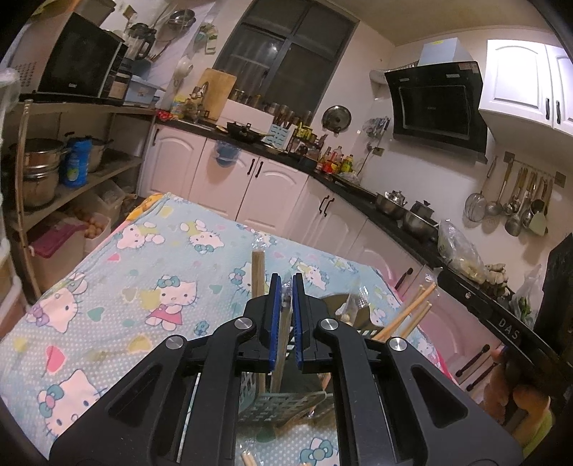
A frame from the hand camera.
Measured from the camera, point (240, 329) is 3 inches away.
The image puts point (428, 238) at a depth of 27 inches.
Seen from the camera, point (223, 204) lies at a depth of 64 inches.
